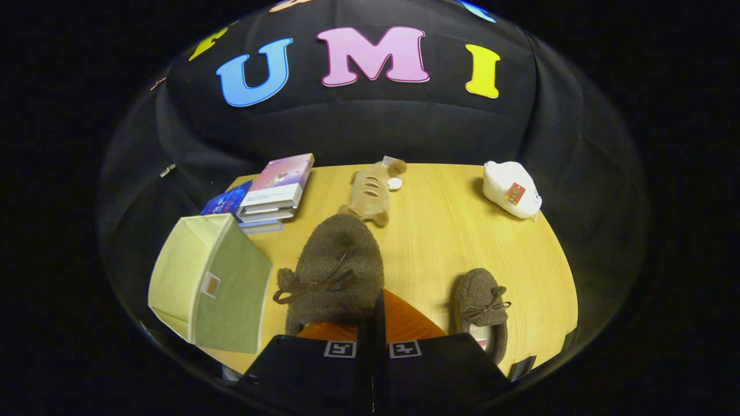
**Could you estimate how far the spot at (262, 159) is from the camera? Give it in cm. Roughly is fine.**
Roughly 68 centimeters

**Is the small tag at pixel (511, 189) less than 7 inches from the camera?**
No

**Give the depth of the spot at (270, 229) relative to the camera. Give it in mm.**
Roughly 439 millimeters

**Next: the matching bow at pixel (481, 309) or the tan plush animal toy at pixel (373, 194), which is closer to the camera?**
The matching bow

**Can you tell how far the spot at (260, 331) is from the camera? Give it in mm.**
Roughly 251 millimeters

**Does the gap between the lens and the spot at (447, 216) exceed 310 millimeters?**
Yes

